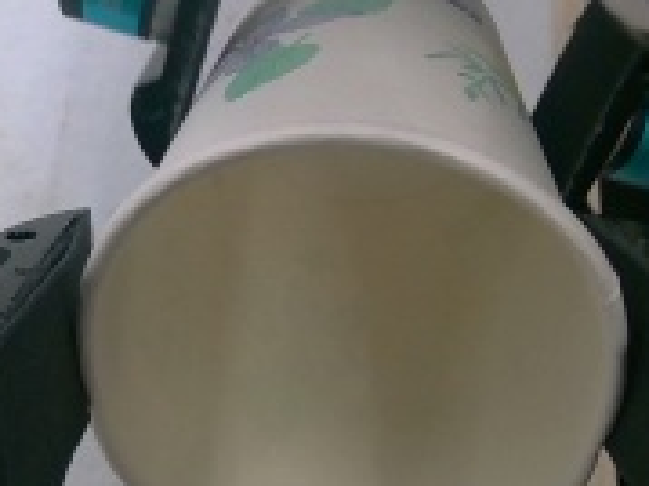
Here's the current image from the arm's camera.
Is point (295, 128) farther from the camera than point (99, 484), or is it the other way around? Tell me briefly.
Between point (295, 128) and point (99, 484), the one lying at greater depth is point (99, 484).
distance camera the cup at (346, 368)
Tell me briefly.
In camera coordinates, the cup at (346, 368) has a depth of 8.8 centimeters.
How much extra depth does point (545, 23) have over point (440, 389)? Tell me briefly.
Behind point (440, 389), at a greater camera distance, sits point (545, 23), by 15.7 centimeters.
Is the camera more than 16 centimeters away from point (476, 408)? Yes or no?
no
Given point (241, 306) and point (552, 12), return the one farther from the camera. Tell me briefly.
Comparing point (552, 12) and point (241, 306), the more distant object is point (552, 12).
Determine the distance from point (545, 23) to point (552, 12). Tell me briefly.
The segment joining point (545, 23) and point (552, 12) has a length of 0.5 centimeters.
